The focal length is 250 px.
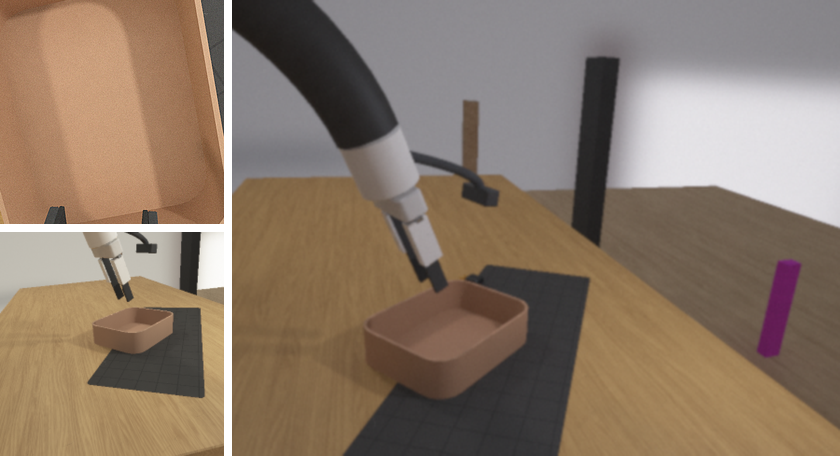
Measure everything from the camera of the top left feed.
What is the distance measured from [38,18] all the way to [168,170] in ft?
0.61

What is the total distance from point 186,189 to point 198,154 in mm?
37

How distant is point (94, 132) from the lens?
0.24 m

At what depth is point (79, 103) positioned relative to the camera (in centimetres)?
23.7

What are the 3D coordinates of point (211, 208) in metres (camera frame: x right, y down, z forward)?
(0.084, 0.080, 0.203)

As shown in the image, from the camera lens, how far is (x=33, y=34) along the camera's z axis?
232 mm

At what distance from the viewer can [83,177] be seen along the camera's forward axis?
246 millimetres

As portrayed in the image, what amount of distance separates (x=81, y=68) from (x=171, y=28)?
0.09 metres

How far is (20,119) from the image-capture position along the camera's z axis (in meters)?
0.24

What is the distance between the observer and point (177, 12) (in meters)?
0.22

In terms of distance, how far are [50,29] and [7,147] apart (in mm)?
112

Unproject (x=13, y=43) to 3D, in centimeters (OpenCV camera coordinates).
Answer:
(-9.1, -6.3, 23.5)

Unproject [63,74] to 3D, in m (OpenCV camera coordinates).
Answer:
(-0.045, -0.035, 0.235)

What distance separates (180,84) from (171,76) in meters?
0.01

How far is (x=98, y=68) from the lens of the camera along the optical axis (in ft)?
0.76

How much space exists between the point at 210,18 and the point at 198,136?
0.358 feet

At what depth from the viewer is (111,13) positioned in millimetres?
224

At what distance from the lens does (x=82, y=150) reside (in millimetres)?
242
